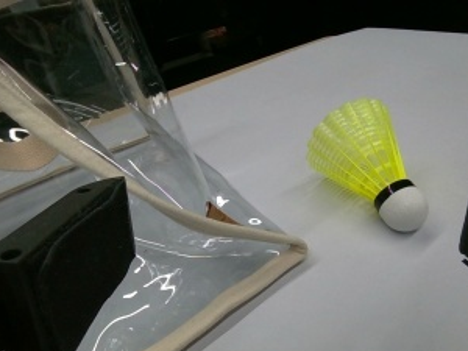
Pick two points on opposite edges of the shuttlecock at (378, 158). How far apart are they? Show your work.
Real size ≈ 7.2 cm
Endpoints: (325, 118), (419, 190)
Size in the image = √((419 - 325)² + (190 - 118)²) = 118 px
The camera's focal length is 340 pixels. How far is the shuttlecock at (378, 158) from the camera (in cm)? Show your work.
Distance from the camera = focal length × real size / size in the image = 340 × 7.2 / 118 = 20.7 cm
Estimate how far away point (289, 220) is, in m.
0.222
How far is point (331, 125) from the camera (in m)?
0.215
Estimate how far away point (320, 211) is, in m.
0.225
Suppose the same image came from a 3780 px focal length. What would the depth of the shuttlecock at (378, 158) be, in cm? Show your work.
Distance from the camera = focal length × real size / size in the image = 3780 × 7.2 / 118 = 230.6 cm
